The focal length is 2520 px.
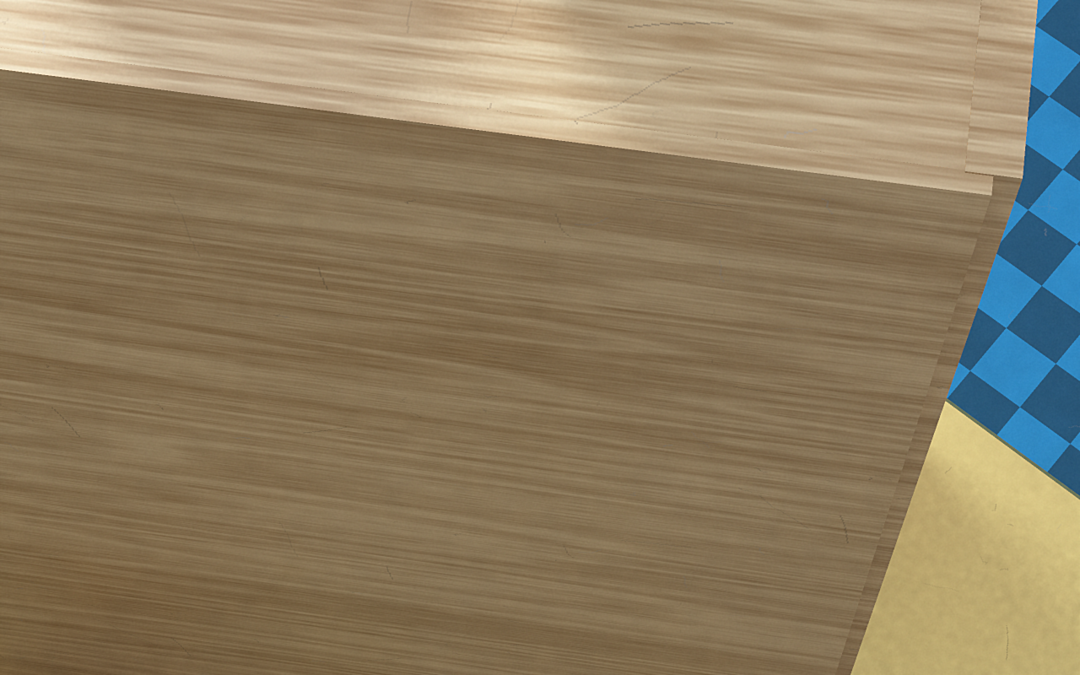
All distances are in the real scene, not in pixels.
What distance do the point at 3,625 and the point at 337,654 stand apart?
0.105m

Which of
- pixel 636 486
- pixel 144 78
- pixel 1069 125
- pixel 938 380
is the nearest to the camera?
pixel 144 78

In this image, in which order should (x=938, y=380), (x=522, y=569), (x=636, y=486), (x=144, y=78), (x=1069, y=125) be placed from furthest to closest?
(x=1069, y=125), (x=522, y=569), (x=636, y=486), (x=938, y=380), (x=144, y=78)

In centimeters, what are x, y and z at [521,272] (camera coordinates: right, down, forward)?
(-0.3, -1.2, 46.2)

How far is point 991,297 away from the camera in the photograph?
5.398 feet

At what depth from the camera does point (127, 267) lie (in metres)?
0.487

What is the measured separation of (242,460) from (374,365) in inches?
3.03

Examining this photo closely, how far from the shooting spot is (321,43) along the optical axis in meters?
0.421

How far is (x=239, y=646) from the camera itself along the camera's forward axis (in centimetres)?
72.7

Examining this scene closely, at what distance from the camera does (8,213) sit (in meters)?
0.472

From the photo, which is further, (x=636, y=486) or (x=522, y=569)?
(x=522, y=569)

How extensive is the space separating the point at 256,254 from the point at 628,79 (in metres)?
0.092

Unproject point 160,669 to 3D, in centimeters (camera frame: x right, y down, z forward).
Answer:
(-11.5, 10.1, 76.4)

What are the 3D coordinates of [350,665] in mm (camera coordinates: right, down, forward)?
(-55, 94, 727)

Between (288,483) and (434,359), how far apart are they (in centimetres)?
9.5

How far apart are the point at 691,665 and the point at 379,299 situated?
0.739 ft

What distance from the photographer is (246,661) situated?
740 millimetres

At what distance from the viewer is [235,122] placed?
1.392 ft

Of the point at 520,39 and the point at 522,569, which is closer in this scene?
the point at 520,39

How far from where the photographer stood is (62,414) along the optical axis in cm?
57.0

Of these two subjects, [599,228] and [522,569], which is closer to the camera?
[599,228]

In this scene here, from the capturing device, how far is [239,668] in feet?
2.458

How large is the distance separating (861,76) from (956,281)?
4.4 cm
